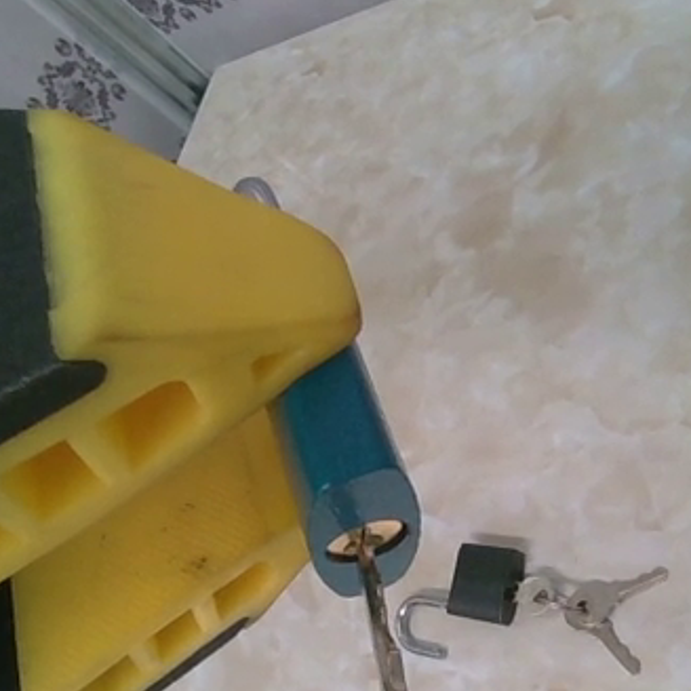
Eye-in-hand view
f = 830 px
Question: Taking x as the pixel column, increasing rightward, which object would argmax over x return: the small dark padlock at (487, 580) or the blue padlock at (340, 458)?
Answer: the small dark padlock

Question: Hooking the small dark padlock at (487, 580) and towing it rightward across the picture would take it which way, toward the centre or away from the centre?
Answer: away from the centre

